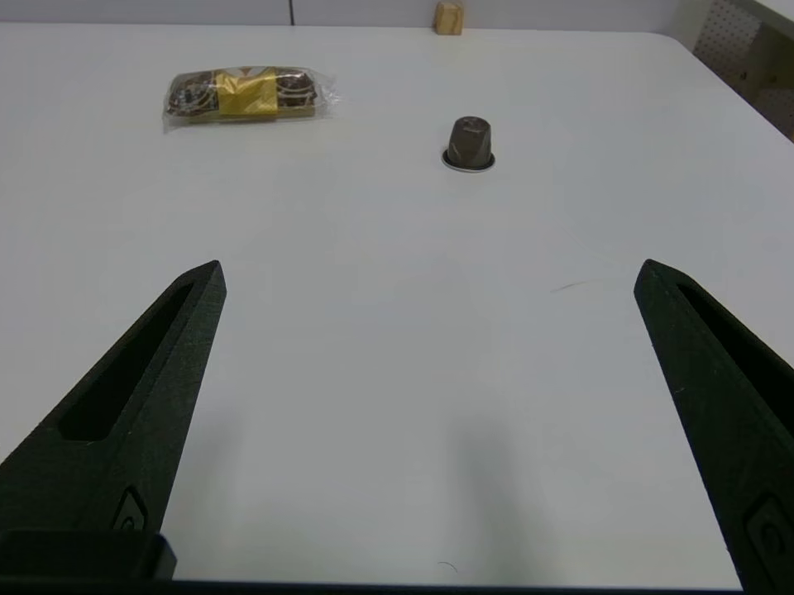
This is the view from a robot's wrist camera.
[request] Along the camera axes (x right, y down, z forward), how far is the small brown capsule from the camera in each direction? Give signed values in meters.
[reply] (0.056, -0.100, 0.343)
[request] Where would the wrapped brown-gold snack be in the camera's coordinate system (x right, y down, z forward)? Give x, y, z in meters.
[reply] (-0.096, -0.149, 0.382)
